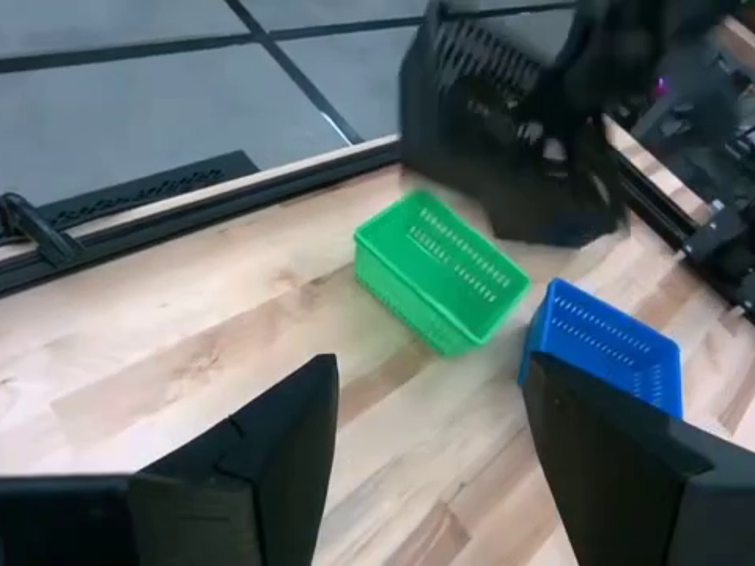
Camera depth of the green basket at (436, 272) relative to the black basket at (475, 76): farther.
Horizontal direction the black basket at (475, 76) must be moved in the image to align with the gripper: left.
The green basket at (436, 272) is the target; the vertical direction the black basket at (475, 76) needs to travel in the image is down.
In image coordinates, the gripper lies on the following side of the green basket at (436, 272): left.
